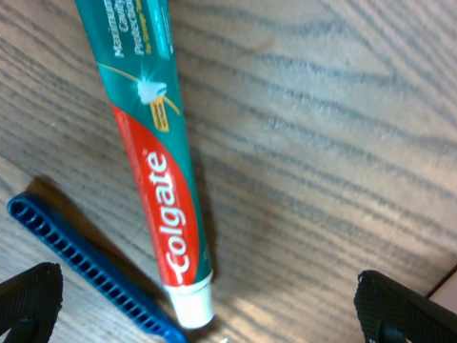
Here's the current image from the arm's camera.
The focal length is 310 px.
**Question:** Once the picture is rotated 180 degrees, which would have the smaller top-origin y pixel value, the blue comb or the toothpaste tube?
A. the toothpaste tube
B. the blue comb
**Answer:** B.

**Question:** Would a small rightward shift of the gripper, as seen by the wrist camera, take it toward or away from the blue comb?
A. away from
B. toward
**Answer:** A.

**Question:** Which direction, left or right in the image, do you nudge the toothpaste tube to move it farther from the blue comb?
A. left
B. right
**Answer:** B.

**Question:** To reach the toothpaste tube from the image centre, should the gripper move towards or away from the image's left edge?
A. towards
B. away from
**Answer:** A.

**Question:** If y counts upward from the bottom of the image, does max(y of the blue comb, y of the toothpaste tube) equal the y of the blue comb?
A. no
B. yes
**Answer:** A.

